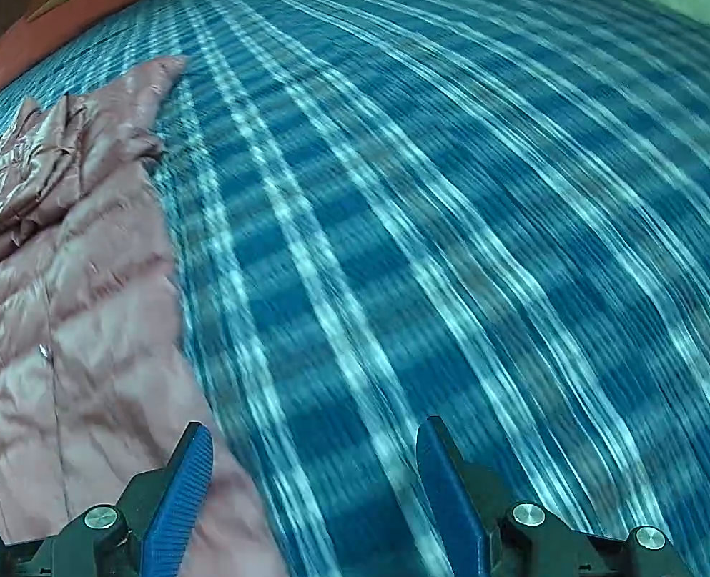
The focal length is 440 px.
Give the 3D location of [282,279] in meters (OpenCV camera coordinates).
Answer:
(-0.031, -0.004, 0.184)

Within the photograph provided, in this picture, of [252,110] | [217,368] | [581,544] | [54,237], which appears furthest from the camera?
[252,110]

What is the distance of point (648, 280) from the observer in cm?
15.1

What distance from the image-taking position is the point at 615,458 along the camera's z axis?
0.380ft

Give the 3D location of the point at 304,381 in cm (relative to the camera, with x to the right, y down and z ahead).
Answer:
(-1.8, 3.3, 15.4)

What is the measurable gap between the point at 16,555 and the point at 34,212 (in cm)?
26.2

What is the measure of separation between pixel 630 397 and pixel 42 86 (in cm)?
92.9

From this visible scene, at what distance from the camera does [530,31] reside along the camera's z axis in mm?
288

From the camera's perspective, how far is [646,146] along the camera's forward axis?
19.5 centimetres

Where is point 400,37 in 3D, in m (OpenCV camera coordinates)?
(0.040, -0.203, 0.314)

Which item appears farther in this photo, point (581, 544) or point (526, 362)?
point (526, 362)

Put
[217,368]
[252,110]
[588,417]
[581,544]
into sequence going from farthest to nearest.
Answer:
[252,110]
[217,368]
[588,417]
[581,544]

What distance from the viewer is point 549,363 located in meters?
0.14

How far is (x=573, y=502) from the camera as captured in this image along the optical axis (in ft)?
0.37

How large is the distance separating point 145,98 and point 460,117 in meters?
0.23

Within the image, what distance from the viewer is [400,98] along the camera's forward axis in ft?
0.84

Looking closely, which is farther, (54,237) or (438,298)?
(54,237)

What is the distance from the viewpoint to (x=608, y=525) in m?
0.10

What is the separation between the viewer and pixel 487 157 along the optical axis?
209mm

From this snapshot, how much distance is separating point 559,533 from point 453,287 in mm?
109

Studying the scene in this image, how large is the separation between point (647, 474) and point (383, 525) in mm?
88

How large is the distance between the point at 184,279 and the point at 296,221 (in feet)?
0.19

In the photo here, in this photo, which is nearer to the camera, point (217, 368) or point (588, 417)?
point (588, 417)
